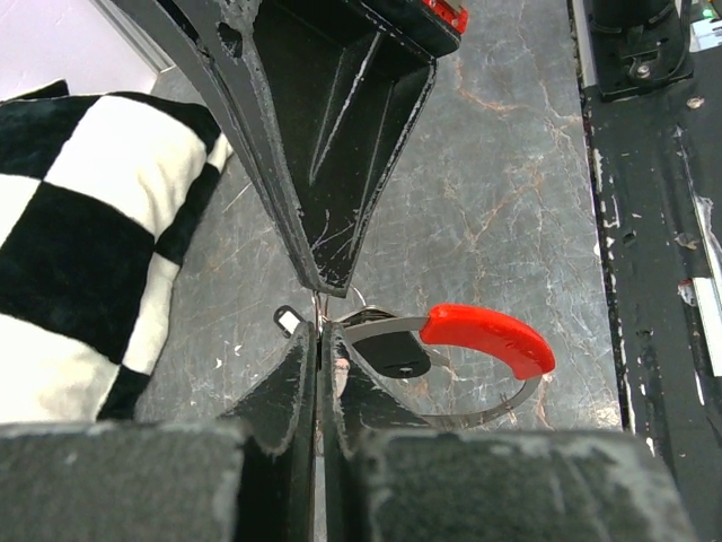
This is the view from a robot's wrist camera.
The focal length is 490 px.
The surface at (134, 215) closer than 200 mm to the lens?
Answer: Nope.
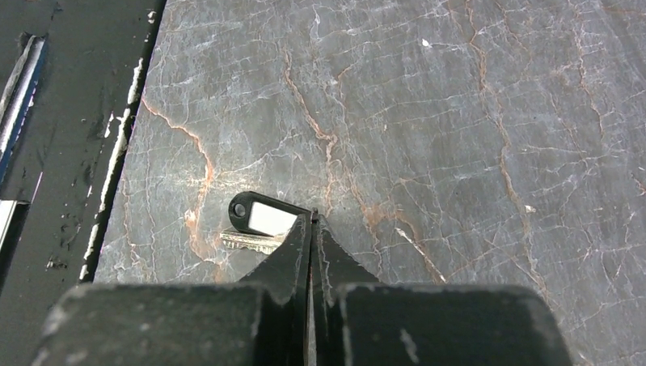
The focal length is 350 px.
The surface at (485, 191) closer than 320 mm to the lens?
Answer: Yep.
